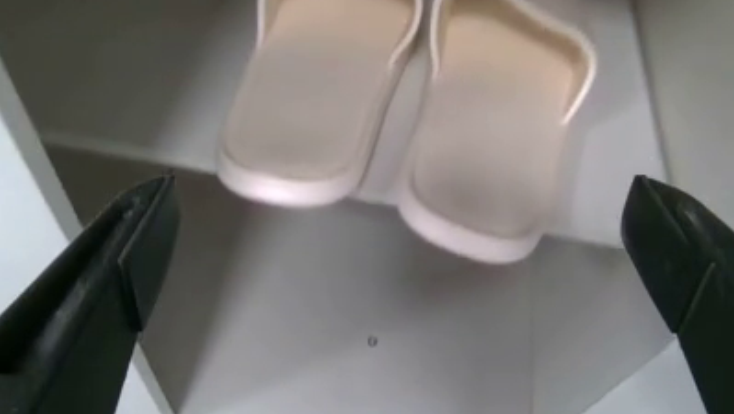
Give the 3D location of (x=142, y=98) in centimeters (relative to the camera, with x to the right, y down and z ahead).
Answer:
(-11.4, -5.5, 30.8)

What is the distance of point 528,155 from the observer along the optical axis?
0.960 ft

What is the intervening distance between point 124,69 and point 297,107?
0.100 meters

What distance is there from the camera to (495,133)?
11.68 inches

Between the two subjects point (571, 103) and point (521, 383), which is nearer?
point (571, 103)

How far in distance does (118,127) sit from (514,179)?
194 millimetres

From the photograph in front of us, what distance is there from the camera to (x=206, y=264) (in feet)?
1.727

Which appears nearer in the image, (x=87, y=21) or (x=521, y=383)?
(x=87, y=21)

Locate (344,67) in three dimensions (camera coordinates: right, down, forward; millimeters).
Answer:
(-11, -71, 309)

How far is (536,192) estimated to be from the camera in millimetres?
282

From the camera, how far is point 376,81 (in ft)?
1.002

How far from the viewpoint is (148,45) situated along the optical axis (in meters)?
0.329

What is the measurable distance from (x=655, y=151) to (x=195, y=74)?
0.249 metres

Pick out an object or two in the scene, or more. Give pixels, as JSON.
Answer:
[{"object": "cream slippers", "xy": [495, 98]}]

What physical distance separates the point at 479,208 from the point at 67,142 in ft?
0.660

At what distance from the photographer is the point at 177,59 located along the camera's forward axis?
1.066ft

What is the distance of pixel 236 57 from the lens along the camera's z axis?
0.331m
